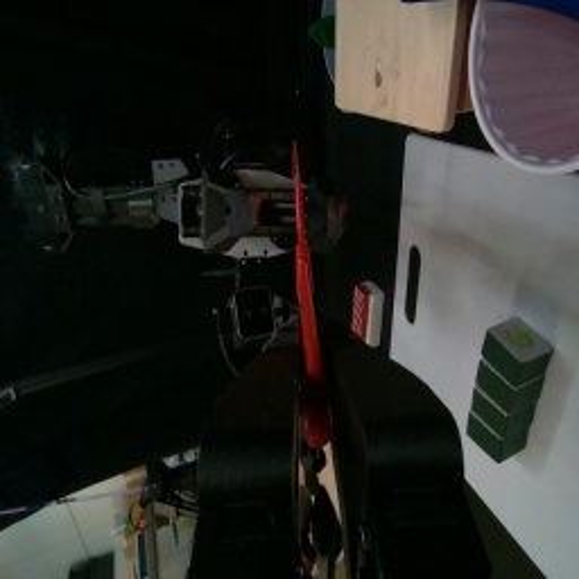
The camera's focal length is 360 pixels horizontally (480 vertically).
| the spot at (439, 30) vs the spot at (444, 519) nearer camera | the spot at (444, 519) |
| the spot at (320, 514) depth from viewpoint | 832 mm |
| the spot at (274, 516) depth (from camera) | 70 mm |
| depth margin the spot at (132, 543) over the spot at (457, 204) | 3006 mm |
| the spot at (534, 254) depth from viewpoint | 298 mm |
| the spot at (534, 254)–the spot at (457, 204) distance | 89 mm |
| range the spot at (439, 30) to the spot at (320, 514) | 794 mm |
